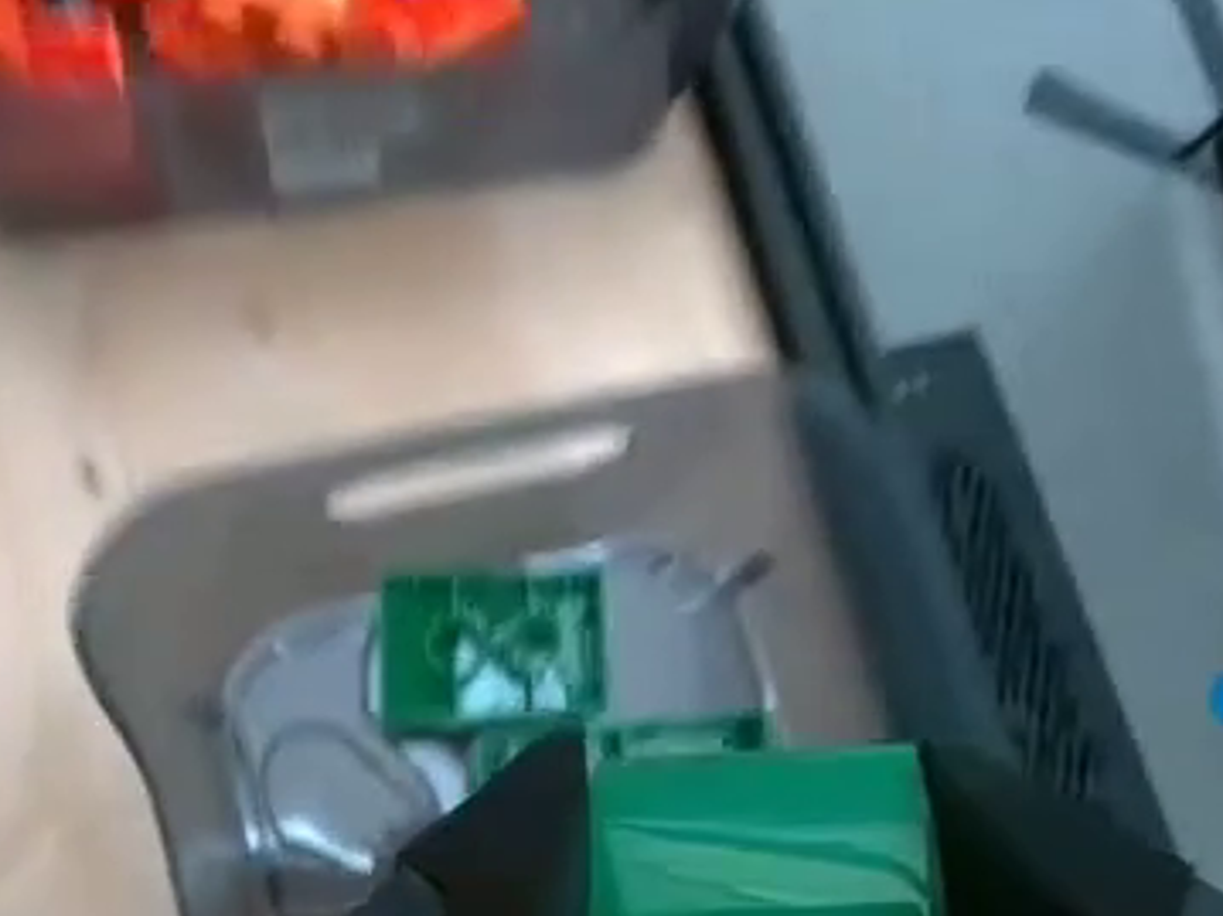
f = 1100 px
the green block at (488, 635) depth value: 0.23 m
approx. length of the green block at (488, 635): 0.05 m
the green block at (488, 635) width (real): 0.03 m
